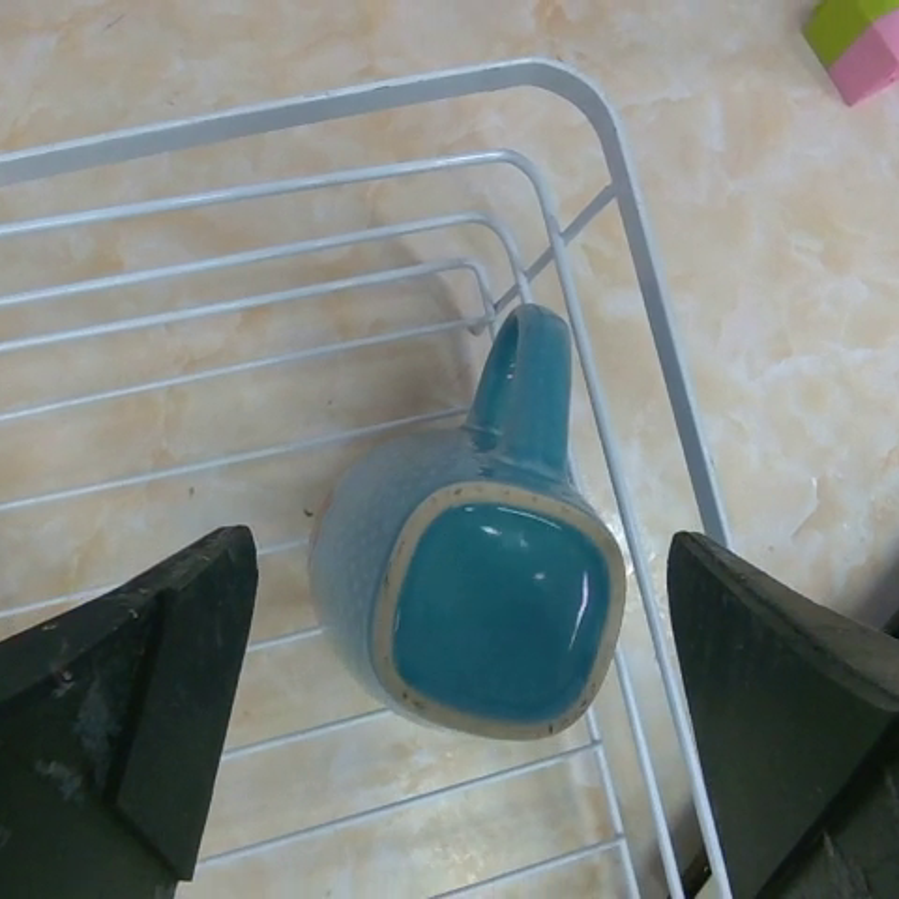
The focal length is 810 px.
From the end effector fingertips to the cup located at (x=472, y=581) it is 1.1 centimeters.
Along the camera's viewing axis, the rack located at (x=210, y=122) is 19.2 centimeters out.
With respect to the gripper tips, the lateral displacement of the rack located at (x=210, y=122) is 5.9 centimeters left.
